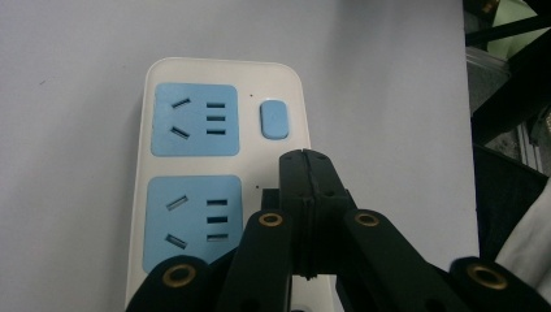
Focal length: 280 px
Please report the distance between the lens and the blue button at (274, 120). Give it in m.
0.122 metres
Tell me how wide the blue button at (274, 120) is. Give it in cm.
1.1 centimetres
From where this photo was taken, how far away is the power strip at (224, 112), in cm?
12.0 centimetres
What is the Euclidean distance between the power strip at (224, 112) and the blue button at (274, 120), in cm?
2.2 centimetres
